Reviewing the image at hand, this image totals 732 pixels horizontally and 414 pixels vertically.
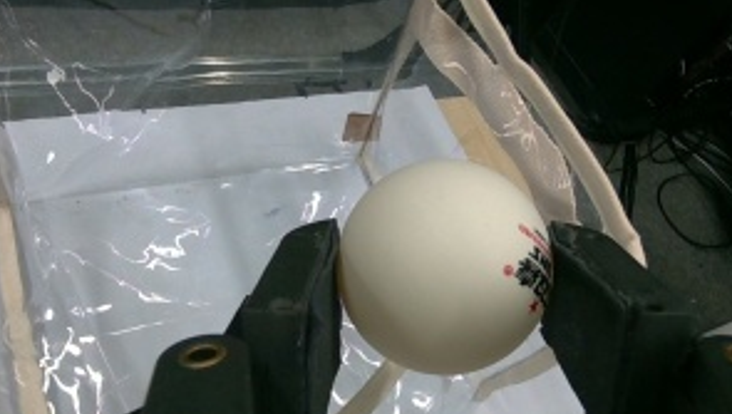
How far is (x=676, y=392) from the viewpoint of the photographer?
0.067 metres

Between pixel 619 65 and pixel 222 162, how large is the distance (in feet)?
4.483

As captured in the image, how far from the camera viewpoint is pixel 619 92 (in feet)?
4.920

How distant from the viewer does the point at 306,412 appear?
7.1cm

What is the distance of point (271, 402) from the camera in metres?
0.072

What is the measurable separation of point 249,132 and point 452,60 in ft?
0.650

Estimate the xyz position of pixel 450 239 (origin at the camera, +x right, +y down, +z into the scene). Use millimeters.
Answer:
(13, 5, 79)

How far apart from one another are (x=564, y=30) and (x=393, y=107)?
3.787 ft

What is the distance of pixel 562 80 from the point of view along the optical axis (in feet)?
5.060

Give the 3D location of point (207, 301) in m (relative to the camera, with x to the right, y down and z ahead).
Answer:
(-0.097, 0.058, 0.335)

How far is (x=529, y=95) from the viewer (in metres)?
0.205

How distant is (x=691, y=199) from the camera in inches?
60.09

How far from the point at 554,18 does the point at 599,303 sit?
4.885ft

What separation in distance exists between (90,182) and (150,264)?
0.228ft

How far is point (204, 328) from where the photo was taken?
32.5 centimetres

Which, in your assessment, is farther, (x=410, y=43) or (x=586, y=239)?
(x=410, y=43)

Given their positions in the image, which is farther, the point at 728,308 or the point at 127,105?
the point at 728,308

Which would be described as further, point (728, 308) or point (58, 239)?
point (728, 308)

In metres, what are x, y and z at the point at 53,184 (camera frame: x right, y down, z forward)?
(-0.195, -0.014, 0.349)

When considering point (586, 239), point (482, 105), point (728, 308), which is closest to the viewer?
point (586, 239)

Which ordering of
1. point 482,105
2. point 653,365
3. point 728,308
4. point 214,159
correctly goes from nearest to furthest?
point 653,365 → point 482,105 → point 214,159 → point 728,308

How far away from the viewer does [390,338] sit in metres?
0.084
